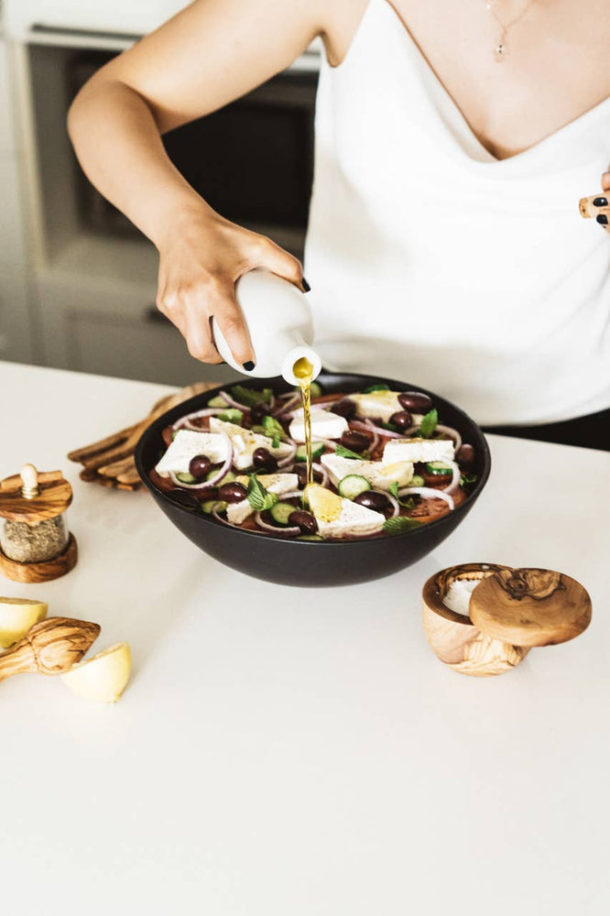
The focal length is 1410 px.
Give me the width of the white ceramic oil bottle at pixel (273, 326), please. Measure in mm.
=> It's about 83 mm across.
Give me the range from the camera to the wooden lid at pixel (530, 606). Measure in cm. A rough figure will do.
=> Approximately 108 cm.
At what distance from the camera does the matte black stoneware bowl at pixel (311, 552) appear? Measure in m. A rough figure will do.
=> Roughly 1.11 m from the viewpoint.
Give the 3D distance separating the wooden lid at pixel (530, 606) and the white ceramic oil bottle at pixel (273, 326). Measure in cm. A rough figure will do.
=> Around 31 cm.
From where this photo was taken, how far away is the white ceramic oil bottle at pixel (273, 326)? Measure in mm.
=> The camera is 1167 mm from the white ceramic oil bottle at pixel (273, 326).
